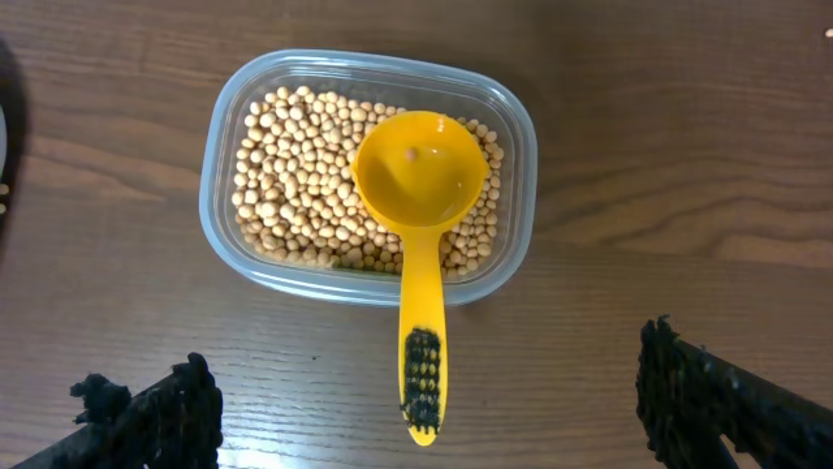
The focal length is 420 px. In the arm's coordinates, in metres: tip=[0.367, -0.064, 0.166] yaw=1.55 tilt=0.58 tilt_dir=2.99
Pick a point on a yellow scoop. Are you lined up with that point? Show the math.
Yellow scoop: pixel (421, 168)
Spot straight below the gripper: (395, 339)
Offset right in the picture ≈ 0.014 m
Offset up in the picture ≈ 0.088 m
Picture right, in the arm's axes = (cos(yaw), sin(yaw)) = (cos(1.55), sin(1.55)) = (0.021, 1.000)
Picture up, in the arm's axes = (-sin(yaw), cos(yaw)) = (-1.000, 0.021)
Move = offset right × picture right + offset up × picture up = 0.014 × (0.021, 1.000) + 0.088 × (-1.000, 0.021) = (-0.088, 0.016) m
Goal = tip + move = (0.367, -0.064) + (-0.088, 0.016) = (0.279, -0.048) m
Distance to move = √((-0.088)² + 0.016²) = 0.089 m
Lined up (within 0.02 m)? 0.089 ≥ 0.02, so no
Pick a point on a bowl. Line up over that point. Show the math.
Bowl: pixel (414, 85)
Spot straight below the gripper: (395, 339)
Offset right in the picture ≈ 0.009 m
Offset up in the picture ≈ 0.128 m
Picture right, in the arm's axes = (cos(yaw), sin(yaw)) = (cos(1.55), sin(1.55)) = (0.021, 1.000)
Picture up, in the arm's axes = (-sin(yaw), cos(yaw)) = (-1.000, 0.021)
Move = offset right × picture right + offset up × picture up = 0.009 × (0.021, 1.000) + 0.128 × (-1.000, 0.021) = (-0.128, 0.012) m
Goal = tip + move = (0.367, -0.064) + (-0.128, 0.012) = (0.239, -0.052) m
Distance to move = √((-0.128)² + 0.012²) = 0.129 m
Lined up before moving (within 0.02 m)? 0.129 ≥ 0.02, so no
